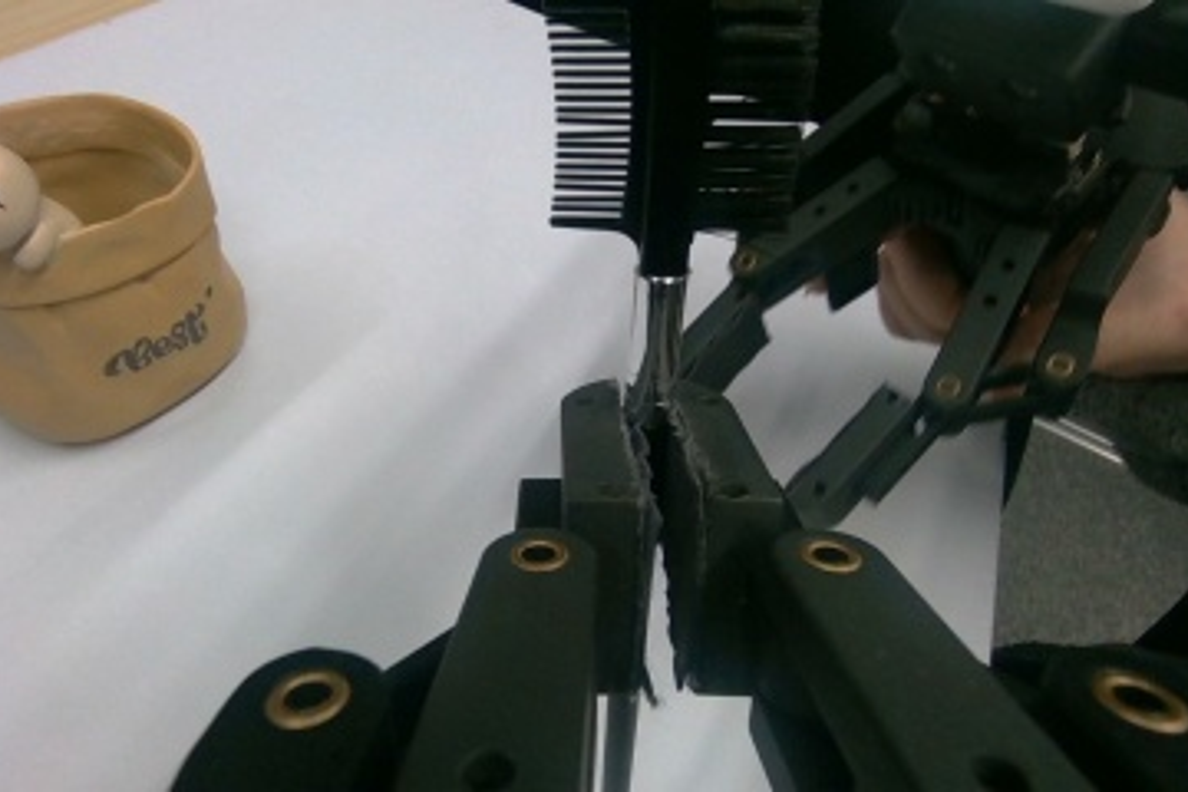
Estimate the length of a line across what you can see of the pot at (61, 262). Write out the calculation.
True span: about 10.2 cm
Edge pixels: (13, 104), (111, 436)
Span in pixels = sqrt((111 - 13)^2 + (436 - 104)^2) = 346 px
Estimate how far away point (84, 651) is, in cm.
19.3
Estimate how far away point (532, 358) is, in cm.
29.1
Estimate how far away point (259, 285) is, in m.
0.29
